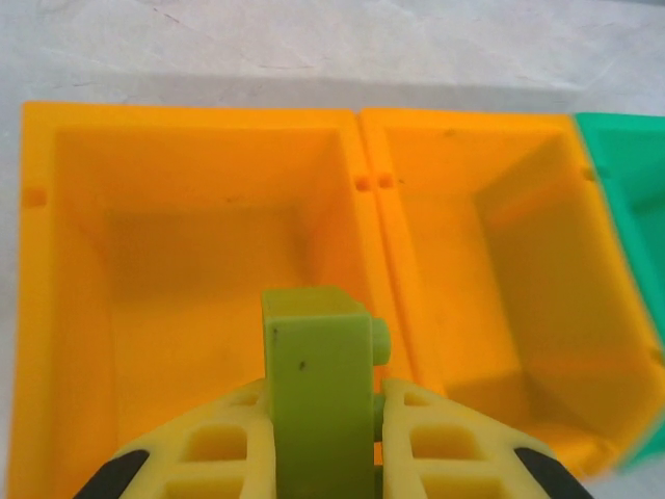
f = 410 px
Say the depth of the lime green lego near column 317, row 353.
About 68 mm.
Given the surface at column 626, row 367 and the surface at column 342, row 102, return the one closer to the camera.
The surface at column 626, row 367.
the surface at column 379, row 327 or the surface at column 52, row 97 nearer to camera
The surface at column 379, row 327.
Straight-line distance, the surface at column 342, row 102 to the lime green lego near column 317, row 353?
About 229 mm.
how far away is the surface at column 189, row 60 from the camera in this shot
About 245 mm.
